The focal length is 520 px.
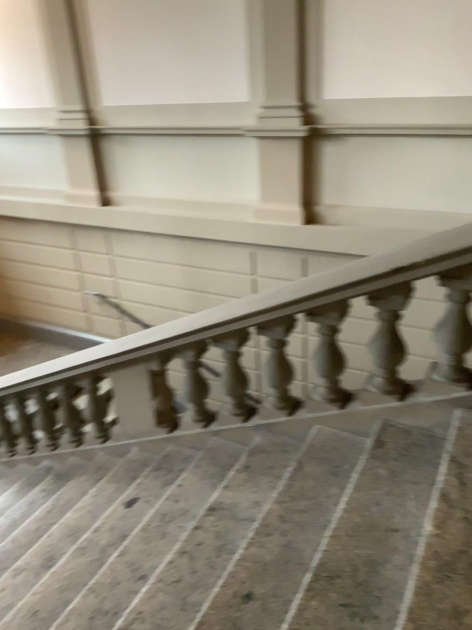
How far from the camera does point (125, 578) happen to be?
93.1 inches

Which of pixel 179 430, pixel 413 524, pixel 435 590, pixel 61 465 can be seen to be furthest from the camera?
pixel 61 465

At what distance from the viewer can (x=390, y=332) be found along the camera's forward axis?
2.43 metres

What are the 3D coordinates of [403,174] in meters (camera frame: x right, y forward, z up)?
(1.50, 4.67, 1.19)

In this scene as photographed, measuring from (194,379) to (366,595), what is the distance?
1.74 meters

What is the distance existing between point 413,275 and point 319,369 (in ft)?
2.37

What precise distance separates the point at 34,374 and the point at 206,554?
2.18m

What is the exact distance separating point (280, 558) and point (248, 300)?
1.35 m

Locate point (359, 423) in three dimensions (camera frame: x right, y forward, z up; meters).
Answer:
(0.64, 2.69, -0.59)

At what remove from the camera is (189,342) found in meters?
3.02

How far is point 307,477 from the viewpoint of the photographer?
2.47 meters

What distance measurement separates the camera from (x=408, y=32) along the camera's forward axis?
4.24m

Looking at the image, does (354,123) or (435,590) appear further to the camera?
(354,123)

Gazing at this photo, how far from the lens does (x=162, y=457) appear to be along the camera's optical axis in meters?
3.40

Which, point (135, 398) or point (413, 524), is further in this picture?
point (135, 398)

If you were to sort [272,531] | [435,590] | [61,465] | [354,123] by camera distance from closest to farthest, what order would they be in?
[435,590], [272,531], [61,465], [354,123]

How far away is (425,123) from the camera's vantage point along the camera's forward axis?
4.39m

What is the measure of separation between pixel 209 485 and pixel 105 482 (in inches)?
37.0

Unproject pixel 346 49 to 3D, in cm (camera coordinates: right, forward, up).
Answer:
(97, 454, 225)

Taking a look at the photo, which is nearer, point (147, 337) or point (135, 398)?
point (147, 337)

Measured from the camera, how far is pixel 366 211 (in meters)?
4.94

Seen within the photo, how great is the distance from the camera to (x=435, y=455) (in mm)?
2305

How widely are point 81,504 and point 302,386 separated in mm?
1622
